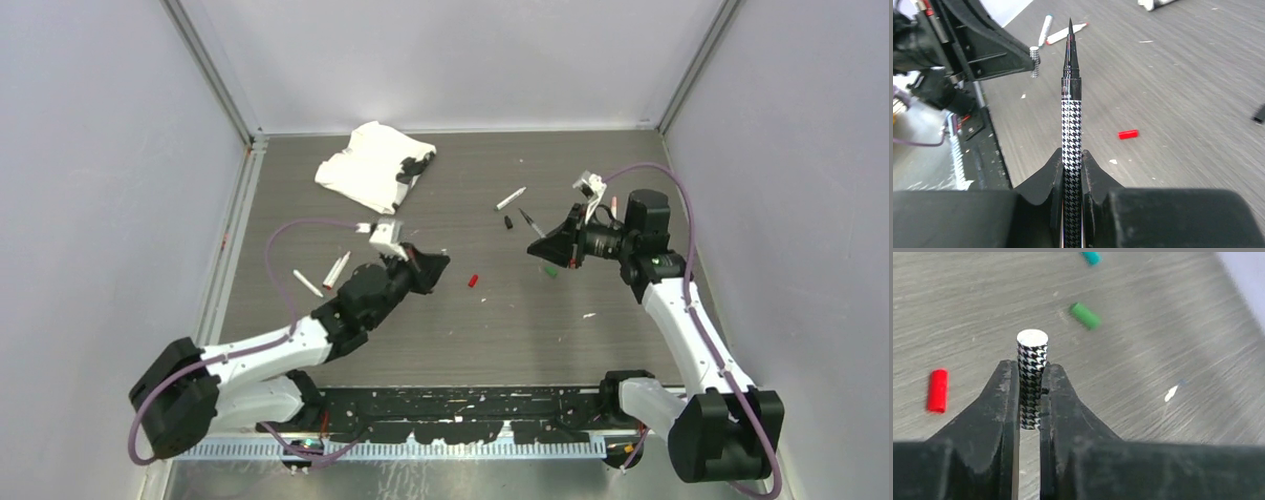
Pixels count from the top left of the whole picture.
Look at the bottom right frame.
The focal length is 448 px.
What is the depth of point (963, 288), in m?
0.380
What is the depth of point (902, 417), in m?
0.302
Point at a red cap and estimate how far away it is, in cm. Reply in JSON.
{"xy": [936, 390], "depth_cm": 31.8}
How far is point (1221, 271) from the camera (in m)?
0.670
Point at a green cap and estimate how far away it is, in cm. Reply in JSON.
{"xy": [1084, 315], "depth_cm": 44.1}
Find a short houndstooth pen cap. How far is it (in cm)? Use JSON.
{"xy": [1031, 361], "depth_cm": 13.8}
